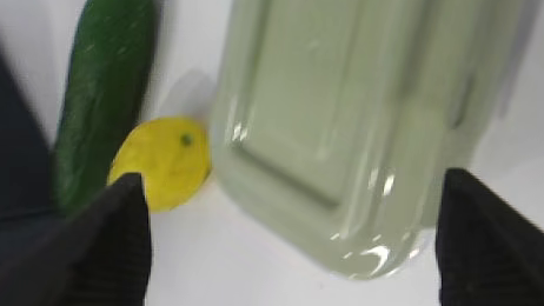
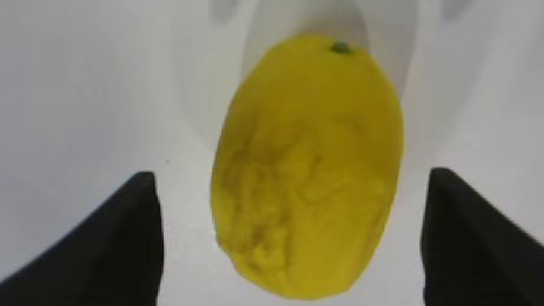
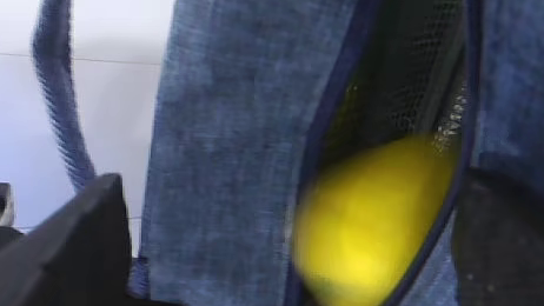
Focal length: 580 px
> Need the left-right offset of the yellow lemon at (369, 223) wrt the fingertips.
1.8 centimetres to the right.
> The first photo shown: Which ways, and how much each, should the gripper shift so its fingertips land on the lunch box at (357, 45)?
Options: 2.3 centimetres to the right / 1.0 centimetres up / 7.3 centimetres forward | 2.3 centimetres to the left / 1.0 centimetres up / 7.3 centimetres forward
2.3 centimetres to the right / 1.0 centimetres up / 7.3 centimetres forward
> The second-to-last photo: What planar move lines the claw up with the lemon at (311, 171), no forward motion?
0.5 centimetres to the right / 0.4 centimetres up.
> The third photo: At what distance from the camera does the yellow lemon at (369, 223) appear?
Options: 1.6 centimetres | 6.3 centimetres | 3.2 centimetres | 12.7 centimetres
12.7 centimetres
